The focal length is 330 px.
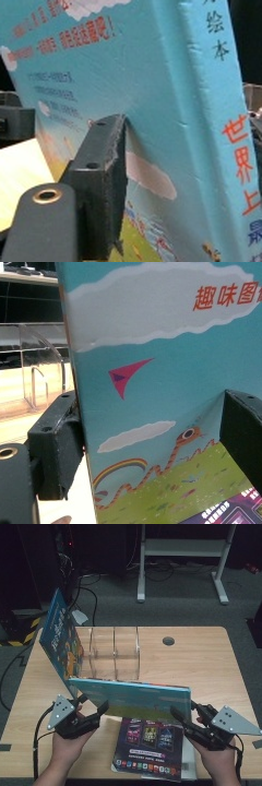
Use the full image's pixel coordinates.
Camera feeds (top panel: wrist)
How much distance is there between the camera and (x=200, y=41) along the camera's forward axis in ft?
0.234

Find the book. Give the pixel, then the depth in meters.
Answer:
[139,49], 0.083 meters

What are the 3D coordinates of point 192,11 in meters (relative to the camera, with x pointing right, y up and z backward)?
(0.013, 0.025, -0.070)

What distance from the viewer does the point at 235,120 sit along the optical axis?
78mm

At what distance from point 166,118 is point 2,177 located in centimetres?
48.5

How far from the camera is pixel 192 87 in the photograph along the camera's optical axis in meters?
0.075

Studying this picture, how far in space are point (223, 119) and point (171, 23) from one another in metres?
0.025

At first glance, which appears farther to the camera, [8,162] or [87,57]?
[8,162]

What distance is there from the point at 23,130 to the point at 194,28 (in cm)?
20.2

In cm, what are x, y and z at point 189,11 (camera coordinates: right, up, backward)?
(1.3, 2.5, -6.9)

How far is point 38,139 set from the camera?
293 mm

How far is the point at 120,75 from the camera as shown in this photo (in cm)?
9.8

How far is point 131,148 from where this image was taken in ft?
0.379

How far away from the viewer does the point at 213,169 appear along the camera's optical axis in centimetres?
8.0

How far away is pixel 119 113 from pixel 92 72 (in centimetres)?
2.2

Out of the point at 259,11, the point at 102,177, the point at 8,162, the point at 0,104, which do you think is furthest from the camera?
the point at 259,11

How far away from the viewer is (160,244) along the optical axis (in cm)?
13.9

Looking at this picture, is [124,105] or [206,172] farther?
[124,105]
